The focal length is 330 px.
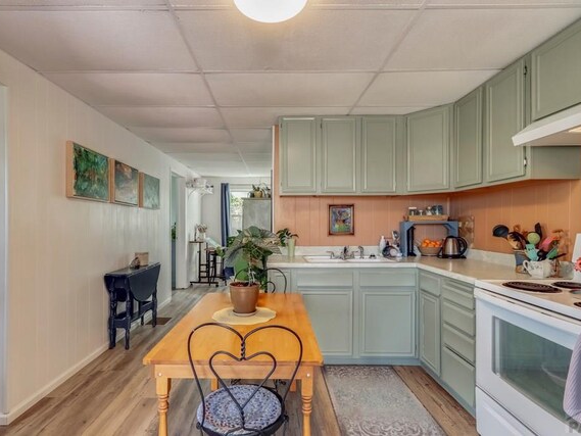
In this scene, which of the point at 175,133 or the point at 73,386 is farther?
the point at 175,133

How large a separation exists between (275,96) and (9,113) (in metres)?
1.80

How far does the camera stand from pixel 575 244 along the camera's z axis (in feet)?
6.38

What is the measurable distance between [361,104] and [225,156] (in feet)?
8.65

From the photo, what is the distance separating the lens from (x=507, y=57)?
212cm

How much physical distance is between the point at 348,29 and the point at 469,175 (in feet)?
5.29

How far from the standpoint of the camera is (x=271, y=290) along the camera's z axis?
9.57 ft

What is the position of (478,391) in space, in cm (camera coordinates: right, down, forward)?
(108, 100, 193)

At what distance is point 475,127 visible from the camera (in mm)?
2618

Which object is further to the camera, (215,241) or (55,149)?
(215,241)

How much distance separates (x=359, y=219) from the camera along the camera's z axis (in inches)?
138

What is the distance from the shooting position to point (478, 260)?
9.67 feet

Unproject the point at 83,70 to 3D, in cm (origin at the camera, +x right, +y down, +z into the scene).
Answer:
(-142, -101, 219)

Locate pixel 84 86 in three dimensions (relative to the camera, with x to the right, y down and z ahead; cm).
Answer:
(-158, -101, 245)

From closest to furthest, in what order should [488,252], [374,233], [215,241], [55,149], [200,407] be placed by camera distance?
[200,407] → [55,149] → [488,252] → [374,233] → [215,241]

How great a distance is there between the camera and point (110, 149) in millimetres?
3255

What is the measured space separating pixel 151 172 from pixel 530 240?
413 centimetres

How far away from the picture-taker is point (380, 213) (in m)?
3.50

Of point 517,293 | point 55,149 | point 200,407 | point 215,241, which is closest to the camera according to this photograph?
point 200,407

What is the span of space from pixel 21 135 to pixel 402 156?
3089 millimetres

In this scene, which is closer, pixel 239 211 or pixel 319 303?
pixel 319 303

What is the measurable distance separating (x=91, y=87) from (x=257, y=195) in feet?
7.89

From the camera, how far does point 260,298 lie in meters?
2.11
